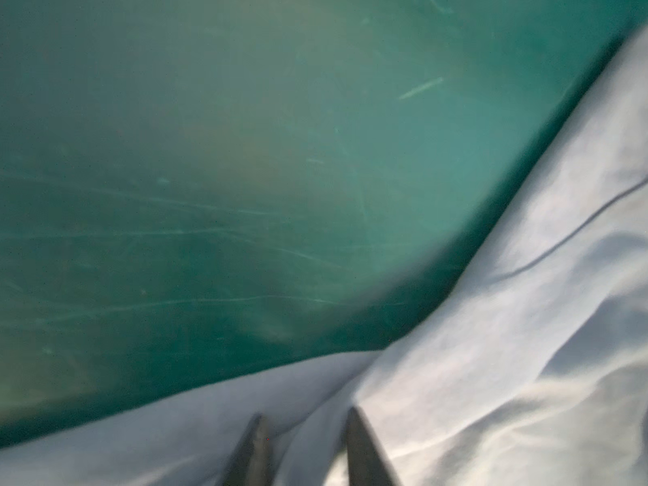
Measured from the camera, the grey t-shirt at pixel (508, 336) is 13.1 cm away.
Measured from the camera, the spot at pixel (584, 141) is 14.9 cm away.
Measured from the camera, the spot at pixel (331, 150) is 10.4 cm away.
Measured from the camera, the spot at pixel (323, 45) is 10.1 cm away.
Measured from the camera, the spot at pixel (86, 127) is 7.3 cm away.
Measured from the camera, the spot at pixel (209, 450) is 8.7 cm away.
